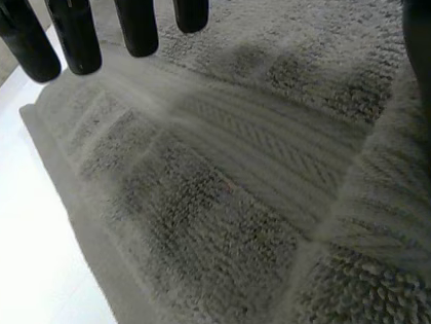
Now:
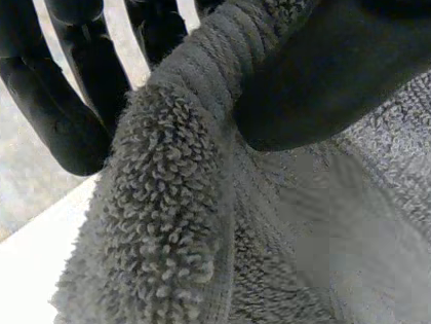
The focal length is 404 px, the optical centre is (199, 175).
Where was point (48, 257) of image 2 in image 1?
out of view
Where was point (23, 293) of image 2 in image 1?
out of view
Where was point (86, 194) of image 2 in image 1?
[10, 82]
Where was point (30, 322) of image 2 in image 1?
out of view
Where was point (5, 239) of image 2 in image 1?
out of view
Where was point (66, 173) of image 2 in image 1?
out of view
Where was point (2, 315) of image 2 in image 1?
out of view
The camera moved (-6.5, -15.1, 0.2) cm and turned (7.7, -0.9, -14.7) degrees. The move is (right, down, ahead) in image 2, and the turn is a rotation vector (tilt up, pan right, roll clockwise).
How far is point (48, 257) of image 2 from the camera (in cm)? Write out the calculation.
In image 1: out of view, so can't triangulate
Depth ≈ 51.8 cm
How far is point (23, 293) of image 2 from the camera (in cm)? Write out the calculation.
In image 1: out of view, so can't triangulate
Depth ≈ 48.1 cm
